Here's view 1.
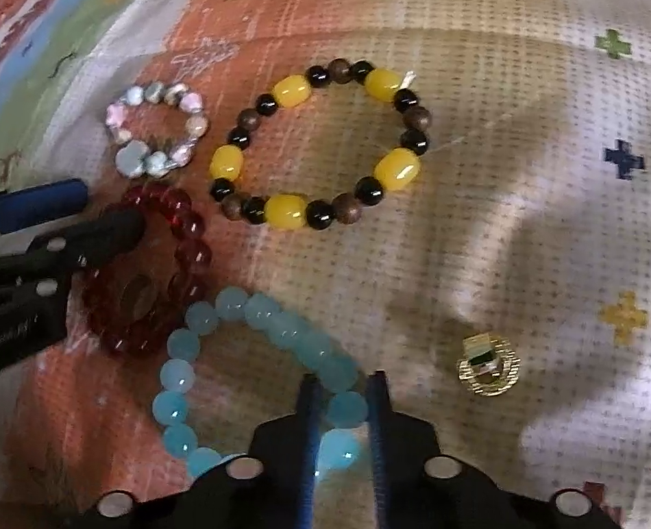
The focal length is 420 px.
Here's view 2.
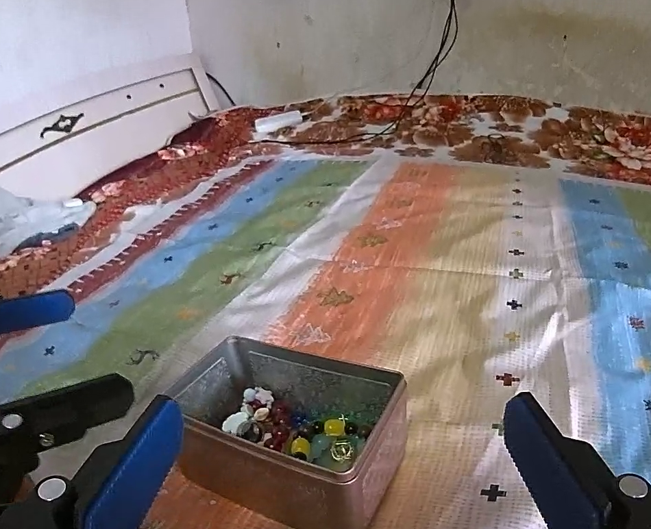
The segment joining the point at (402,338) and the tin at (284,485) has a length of 21.3 cm.
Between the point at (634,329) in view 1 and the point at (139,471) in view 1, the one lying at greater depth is the point at (139,471) in view 1.
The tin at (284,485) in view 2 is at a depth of 20.6 cm.
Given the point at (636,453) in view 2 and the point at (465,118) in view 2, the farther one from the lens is the point at (465,118) in view 2.
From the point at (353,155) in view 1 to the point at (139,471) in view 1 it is 13.6 cm.
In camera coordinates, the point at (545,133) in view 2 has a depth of 90.8 cm.
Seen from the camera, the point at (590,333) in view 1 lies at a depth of 10.2 cm.
